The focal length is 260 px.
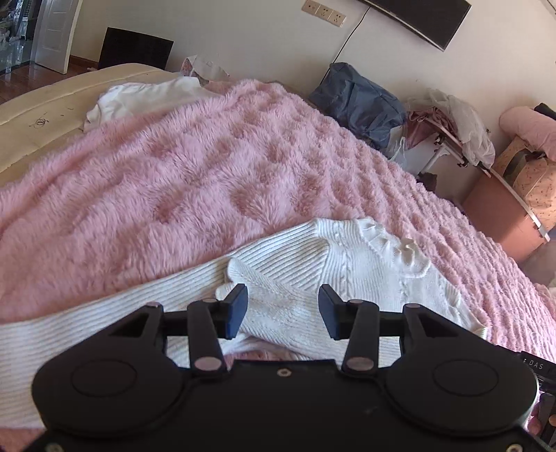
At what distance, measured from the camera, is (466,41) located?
3.343ft

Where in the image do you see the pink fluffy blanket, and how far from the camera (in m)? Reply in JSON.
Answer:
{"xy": [194, 174], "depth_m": 0.302}

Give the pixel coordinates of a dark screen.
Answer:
[424,17]

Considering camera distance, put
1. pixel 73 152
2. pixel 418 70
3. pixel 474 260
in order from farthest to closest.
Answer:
pixel 418 70 > pixel 474 260 > pixel 73 152

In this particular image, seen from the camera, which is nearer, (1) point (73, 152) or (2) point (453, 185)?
(1) point (73, 152)

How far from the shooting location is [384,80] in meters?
1.35

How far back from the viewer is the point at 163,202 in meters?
0.25

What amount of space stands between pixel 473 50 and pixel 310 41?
1084 millimetres

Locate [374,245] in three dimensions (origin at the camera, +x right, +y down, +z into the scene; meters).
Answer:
(0.134, 0.029, 0.380)

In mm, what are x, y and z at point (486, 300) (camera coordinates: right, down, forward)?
(446, 163, 434)

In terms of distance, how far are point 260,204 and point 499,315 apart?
625 millimetres

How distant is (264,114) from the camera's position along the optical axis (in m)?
0.49

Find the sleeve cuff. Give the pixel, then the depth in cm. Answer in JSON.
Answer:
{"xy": [257, 284], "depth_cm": 24.0}

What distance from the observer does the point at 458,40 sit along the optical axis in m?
1.04

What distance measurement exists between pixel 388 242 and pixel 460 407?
0.38 metres

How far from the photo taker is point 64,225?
0.17 metres

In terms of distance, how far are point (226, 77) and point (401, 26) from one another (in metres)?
1.17

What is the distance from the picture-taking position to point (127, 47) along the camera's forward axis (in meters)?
1.27

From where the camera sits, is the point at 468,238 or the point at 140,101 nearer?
the point at 140,101

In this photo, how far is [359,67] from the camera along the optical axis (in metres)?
1.34
